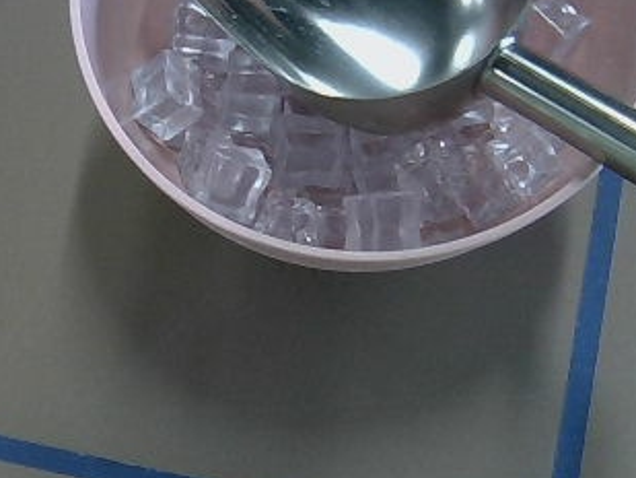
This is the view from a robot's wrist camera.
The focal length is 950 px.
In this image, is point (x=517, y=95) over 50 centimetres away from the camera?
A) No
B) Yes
A
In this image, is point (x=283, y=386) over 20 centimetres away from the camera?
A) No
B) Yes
B
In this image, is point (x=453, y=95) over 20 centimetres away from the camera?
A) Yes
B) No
A
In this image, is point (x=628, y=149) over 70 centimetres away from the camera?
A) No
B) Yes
A
